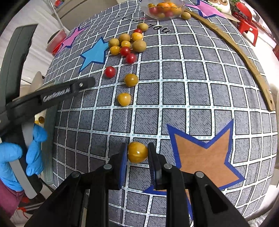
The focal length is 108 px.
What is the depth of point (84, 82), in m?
0.14
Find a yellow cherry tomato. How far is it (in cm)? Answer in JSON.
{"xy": [137, 152], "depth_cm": 11.2}
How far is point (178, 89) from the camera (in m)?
0.15
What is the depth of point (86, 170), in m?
0.17
